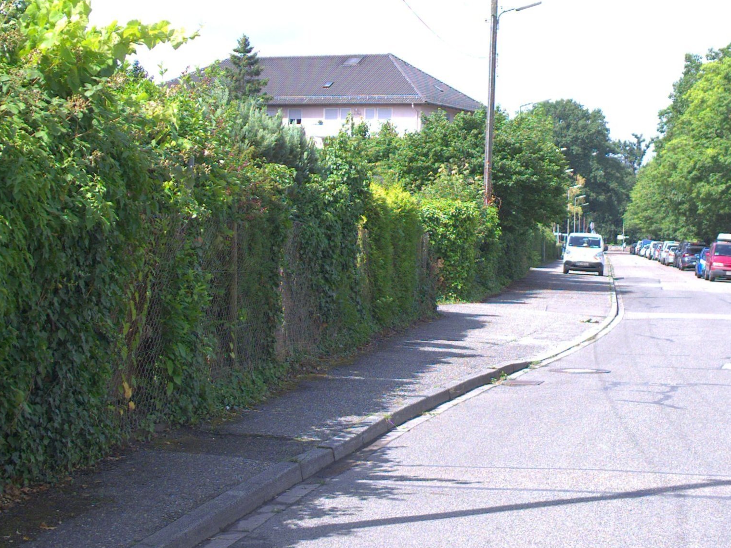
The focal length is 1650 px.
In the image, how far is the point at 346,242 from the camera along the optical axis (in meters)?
18.6

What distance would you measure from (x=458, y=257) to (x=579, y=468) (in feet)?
82.1

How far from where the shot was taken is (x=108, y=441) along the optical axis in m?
10.0

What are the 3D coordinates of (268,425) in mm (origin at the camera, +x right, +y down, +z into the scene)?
(-749, 1161, 12711)

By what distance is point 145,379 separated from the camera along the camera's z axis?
11.4 metres

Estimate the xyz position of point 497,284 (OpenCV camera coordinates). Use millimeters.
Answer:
(3399, 254, 42305)

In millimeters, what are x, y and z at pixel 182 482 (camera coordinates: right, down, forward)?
(-1076, 1221, 9738)

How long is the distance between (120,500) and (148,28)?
8.55 feet

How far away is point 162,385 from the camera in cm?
1205

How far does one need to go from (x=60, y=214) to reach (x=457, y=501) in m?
3.39

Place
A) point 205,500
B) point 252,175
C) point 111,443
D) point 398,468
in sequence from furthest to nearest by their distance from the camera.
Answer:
point 252,175 > point 398,468 > point 111,443 > point 205,500

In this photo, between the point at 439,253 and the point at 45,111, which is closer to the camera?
the point at 45,111

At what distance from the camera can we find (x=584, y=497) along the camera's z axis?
33.8 ft

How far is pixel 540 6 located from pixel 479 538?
35.5 metres

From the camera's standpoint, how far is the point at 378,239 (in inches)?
911

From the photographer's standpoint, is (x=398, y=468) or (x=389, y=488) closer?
(x=389, y=488)

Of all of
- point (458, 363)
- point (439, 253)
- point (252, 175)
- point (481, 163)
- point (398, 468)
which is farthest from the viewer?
point (481, 163)

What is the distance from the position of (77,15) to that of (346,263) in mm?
9671

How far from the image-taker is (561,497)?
34.0 feet

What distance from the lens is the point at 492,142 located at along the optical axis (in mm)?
47954

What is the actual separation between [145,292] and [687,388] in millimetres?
9254

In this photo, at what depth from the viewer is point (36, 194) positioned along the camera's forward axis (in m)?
7.49

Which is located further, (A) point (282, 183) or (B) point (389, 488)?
(A) point (282, 183)
